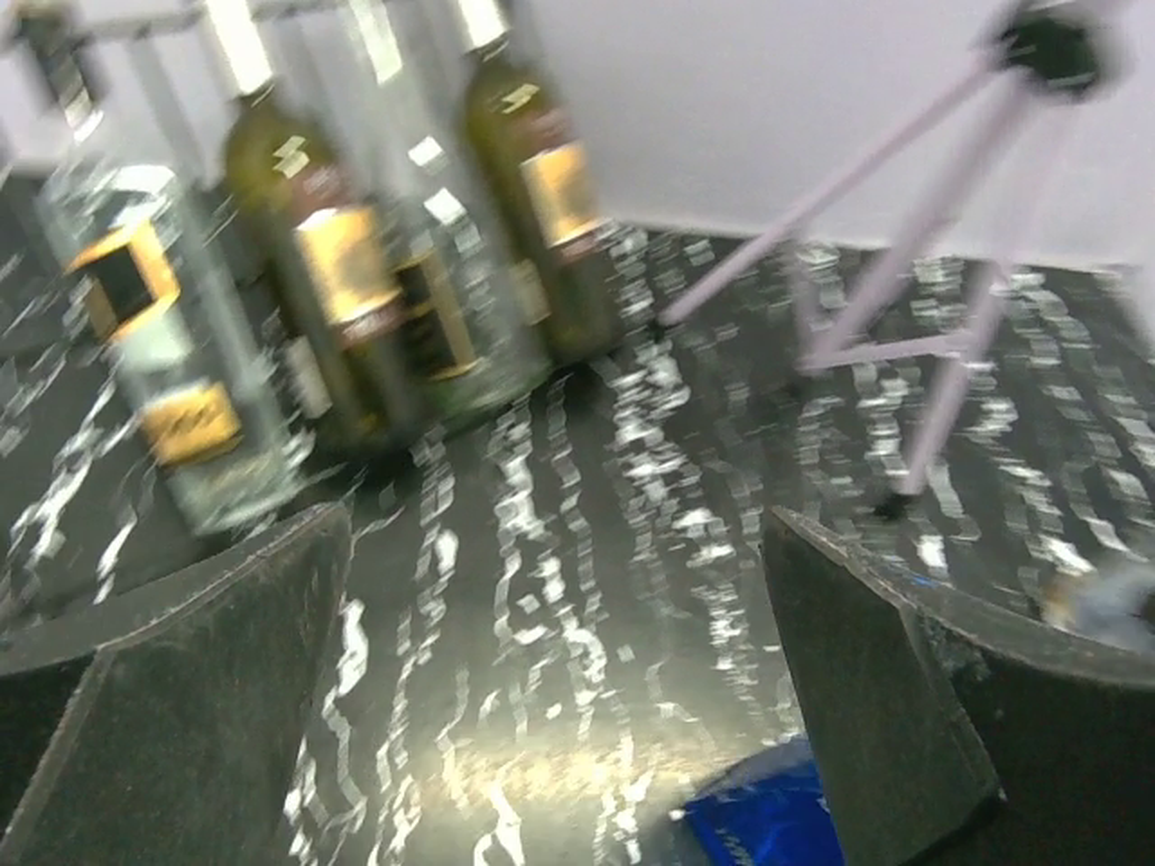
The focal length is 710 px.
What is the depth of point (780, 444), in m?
0.570
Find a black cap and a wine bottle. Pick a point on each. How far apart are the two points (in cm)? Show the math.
Black cap: pixel (46, 27), depth ≈ 34.6 cm
Wine bottle: pixel (298, 202), depth ≈ 39.6 cm
Difference in the image plane ≈ 12.8 cm
Depth difference = 39.6 − 34.6 = 5.0 cm
Total distance = √(difference in the image plane² + depth difference²) = √(12.8² + 5.0²) = 13.7 cm
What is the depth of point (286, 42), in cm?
43.3
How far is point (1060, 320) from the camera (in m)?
0.741
